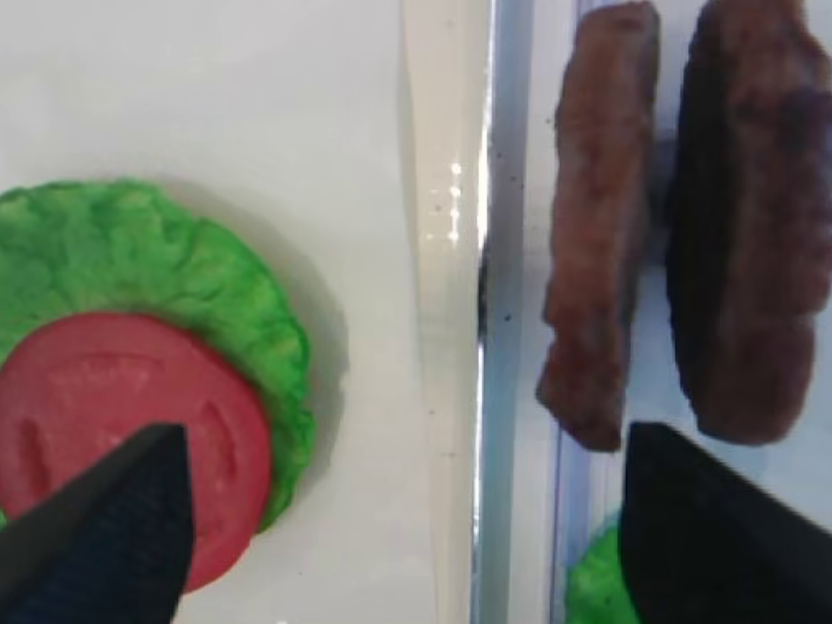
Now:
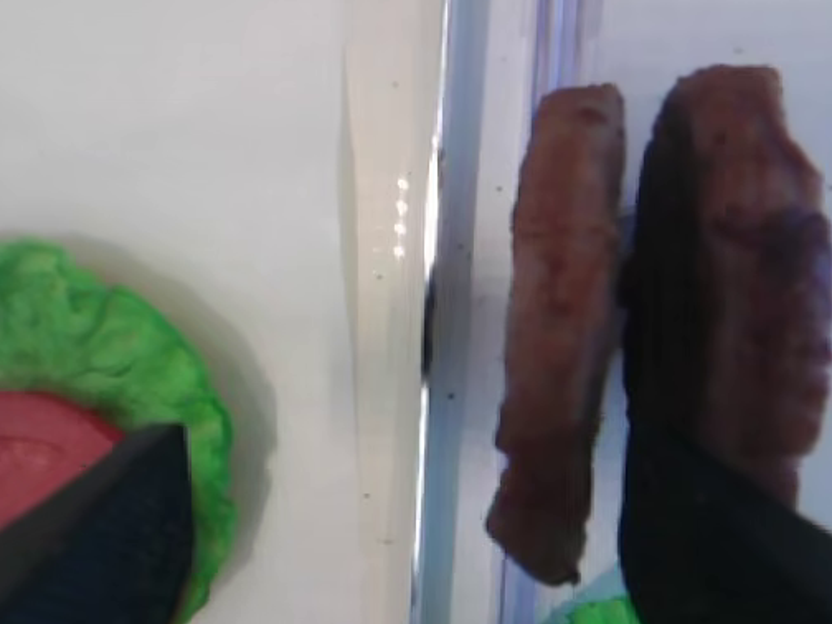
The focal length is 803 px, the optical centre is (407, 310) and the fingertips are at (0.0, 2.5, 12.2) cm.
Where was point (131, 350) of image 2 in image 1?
[218, 276]
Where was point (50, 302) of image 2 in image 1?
[147, 235]
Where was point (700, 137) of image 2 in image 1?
[727, 39]
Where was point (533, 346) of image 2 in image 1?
[575, 228]
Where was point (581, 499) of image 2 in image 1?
[622, 367]
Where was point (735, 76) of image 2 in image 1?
out of view
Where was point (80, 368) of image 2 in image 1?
[174, 293]
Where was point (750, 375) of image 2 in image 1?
[766, 240]
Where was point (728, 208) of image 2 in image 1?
[748, 93]
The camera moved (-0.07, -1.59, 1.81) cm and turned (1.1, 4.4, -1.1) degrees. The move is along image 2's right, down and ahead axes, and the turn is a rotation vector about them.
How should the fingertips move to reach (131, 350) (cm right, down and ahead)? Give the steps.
In image 1: (218, 276)
Lens distortion: small
Without the rotation = (218, 276) rotated by (-1.1, -4.4, 1.1) degrees = (152, 287)
Shift in y = 287 - 350 = -63 px
Pixels from centre = 287 - 310 = -23 px
Depth = (focal length * move down - pixels from centre * move ahead) / shift = (803 * (-1.59) - (-23) * 1.81) / (-63) = (-1276.77 - (-41.63)) / (-63) = -1235.14 / (-63) = 19.6 cm
Right of the camera = (x - centre x) * depth / focal length = (131 - 407) * 19.6 / 803 = -6.7 cm
Down from the camera = (y - centre y) * depth / focal length = (350 - 310) * 19.6 / 803 = 1.0 cm
Offset = (right, down, depth) - fingertips = (-6.7, 1.0, 19.6) - (0.0, 2.5, 12.2) = (-6.7, -1.5, 7.4) cm
Between the fingers? no
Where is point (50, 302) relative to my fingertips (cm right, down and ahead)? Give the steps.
In image 1: (147, 235)
Lens distortion: small
Without the rotation = (147, 235) rotated by (-1.1, -4.4, 1.1) degrees = (79, 243)
Shift in y = 243 - 302 = -59 px
Pixels from centre = 243 - 310 = -67 px
Depth = (focal length * move down - pixels from centre * move ahead) / shift = (803 * (-1.59) - (-67) * 1.81) / (-59) = (-1276.77 - (-121.27)) / (-59) = -1155.5 / (-59) = 19.6 cm
Right of the camera = (x - centre x) * depth / focal length = (50 - 407) * 19.6 / 803 = -8.7 cm
Down from the camera = (y - centre y) * depth / focal length = (302 - 310) * 19.6 / 803 = -0.2 cm
Offset = (right, down, depth) - fingertips = (-8.7, -0.2, 19.6) - (0.0, 2.5, 12.2) = (-8.7, -2.7, 7.4) cm
Between the fingers? no
